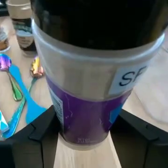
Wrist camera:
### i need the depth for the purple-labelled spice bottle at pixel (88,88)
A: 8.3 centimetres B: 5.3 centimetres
B: 5.3 centimetres

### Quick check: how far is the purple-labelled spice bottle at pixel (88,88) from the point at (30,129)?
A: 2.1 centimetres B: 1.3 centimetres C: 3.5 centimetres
C: 3.5 centimetres

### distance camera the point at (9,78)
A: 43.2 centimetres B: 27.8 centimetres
B: 27.8 centimetres

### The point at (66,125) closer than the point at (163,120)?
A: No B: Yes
B: Yes

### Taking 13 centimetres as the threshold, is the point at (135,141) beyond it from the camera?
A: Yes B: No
B: No

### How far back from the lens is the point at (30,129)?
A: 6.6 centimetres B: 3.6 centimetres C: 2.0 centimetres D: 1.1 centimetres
A: 6.6 centimetres

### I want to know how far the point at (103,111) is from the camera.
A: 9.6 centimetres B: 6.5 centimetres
B: 6.5 centimetres

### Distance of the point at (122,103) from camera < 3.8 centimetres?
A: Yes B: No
B: No

